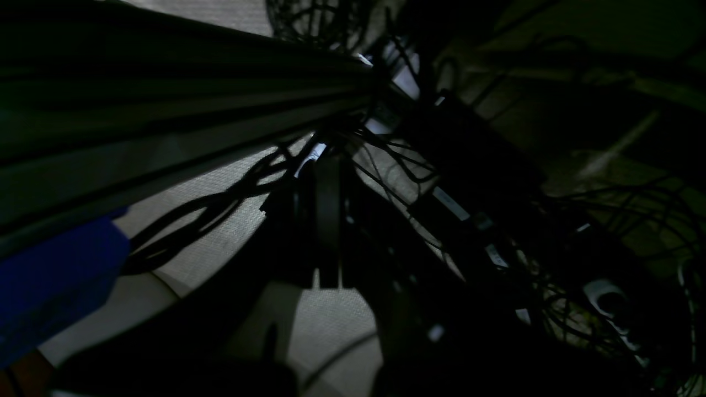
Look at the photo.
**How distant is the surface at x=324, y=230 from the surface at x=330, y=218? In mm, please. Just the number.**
5

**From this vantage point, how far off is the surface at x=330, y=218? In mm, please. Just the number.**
93

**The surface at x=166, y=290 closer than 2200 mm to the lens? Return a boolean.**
true

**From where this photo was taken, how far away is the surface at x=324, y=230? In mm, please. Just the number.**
94

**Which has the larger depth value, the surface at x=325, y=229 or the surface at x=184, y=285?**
surface at x=184, y=285

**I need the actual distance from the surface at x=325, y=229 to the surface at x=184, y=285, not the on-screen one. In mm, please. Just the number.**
1009

